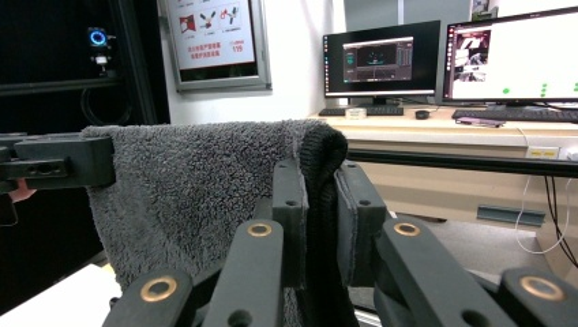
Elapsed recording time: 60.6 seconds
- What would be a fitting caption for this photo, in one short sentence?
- Black robotic grippers hold up a fluffy grey cloth.
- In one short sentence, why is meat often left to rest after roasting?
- Resting helps the meat hold on to its juices when it is cut.
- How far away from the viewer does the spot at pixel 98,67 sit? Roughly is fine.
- 1.4 meters
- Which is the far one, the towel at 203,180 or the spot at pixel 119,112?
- the spot at pixel 119,112
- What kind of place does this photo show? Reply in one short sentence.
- It shows an indoor workspace, like an office or lab, with a desk and monitors.
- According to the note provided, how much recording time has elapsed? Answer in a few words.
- 60.6 seconds
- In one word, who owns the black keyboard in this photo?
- Unknown
